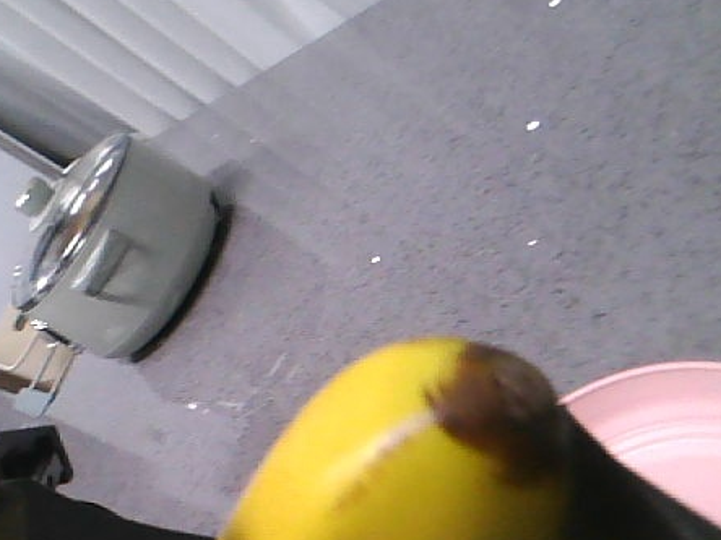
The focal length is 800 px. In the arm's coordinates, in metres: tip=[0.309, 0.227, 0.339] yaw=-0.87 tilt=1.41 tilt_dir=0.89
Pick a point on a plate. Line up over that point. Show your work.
Plate: pixel (697, 425)
Going straight down, the gripper lands at: (278, 503)
Error right in the picture ≈ 0.005 m
Error up in the picture ≈ 0.140 m
Picture right, in the arm's axes = (cos(yaw), sin(yaw)) = (cos(-0.87), sin(-0.87)) = (0.645, -0.764)
Picture up, in the arm's axes = (-sin(yaw), cos(yaw)) = (0.764, 0.645)
Move = error right × picture right + error up × picture up = 0.005 × (0.645, -0.764) + 0.140 × (0.764, 0.645) = (0.110, 0.086) m
Target = tip + move = (0.309, 0.227) + (0.110, 0.086) = (0.419, 0.313) m
Length of the move = √(0.110² + 0.086²) = 0.140 m
Lined up before moving (within 0.02 m)? 0.140 ≥ 0.02, so no
